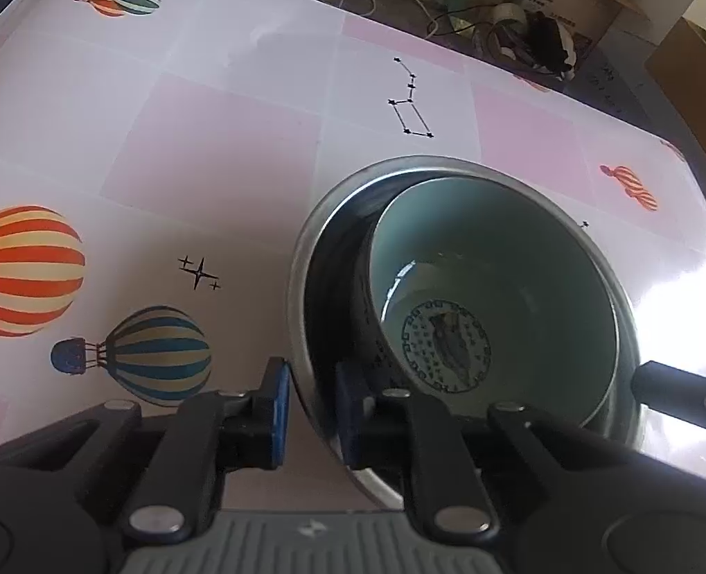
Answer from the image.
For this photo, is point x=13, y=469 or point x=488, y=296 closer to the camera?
Point x=13, y=469 is closer.

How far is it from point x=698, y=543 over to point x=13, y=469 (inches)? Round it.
I get 4 inches.

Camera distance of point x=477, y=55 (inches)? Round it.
I'd say 48 inches.

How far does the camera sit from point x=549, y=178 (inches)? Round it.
13 inches, roughly.

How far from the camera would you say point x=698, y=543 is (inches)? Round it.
Somewhere near 2 inches.

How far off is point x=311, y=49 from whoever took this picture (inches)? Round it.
Estimated at 13 inches.

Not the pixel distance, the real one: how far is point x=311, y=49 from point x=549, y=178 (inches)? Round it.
Somewhere around 7 inches.

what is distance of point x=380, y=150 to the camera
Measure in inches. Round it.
Point x=380, y=150 sits about 11 inches away.

